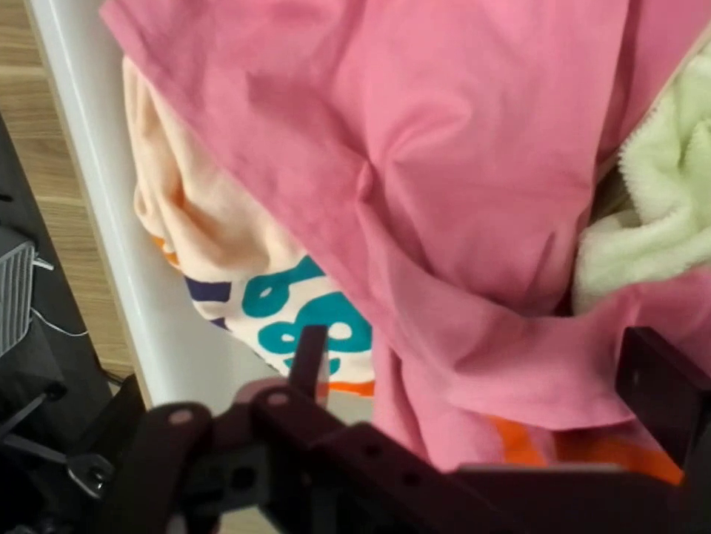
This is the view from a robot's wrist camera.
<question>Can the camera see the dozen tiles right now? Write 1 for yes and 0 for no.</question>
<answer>0</answer>
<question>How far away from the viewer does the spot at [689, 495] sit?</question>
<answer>78 millimeters</answer>
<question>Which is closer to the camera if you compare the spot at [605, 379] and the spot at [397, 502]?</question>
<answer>the spot at [397, 502]</answer>
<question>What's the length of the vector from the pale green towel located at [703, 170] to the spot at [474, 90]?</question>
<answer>89 millimeters</answer>
